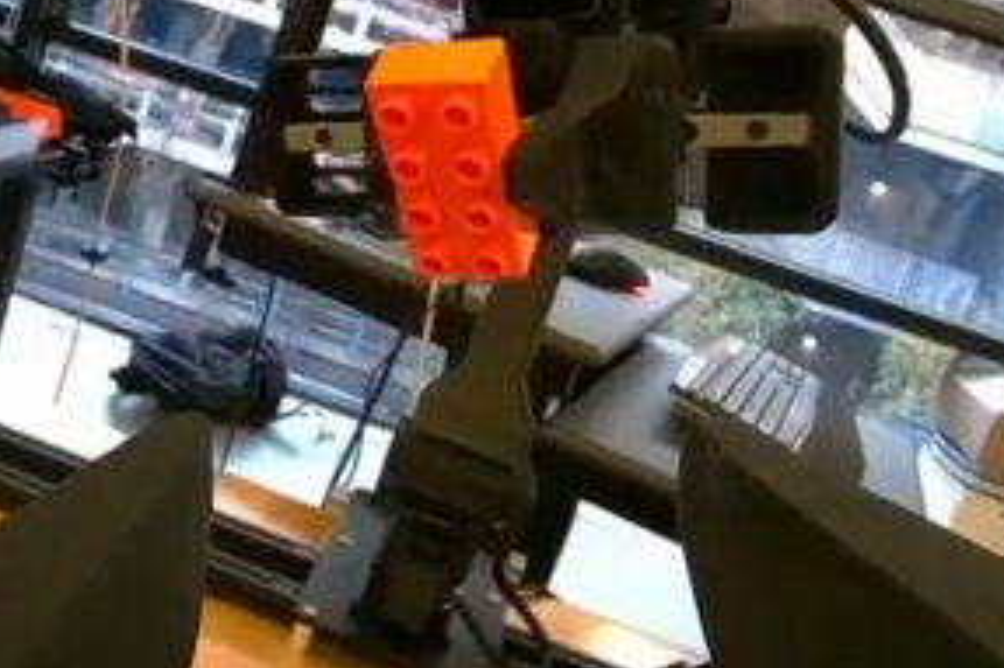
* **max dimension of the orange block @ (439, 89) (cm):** 6.3
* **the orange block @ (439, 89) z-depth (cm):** 28.0
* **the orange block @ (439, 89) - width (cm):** 3.0
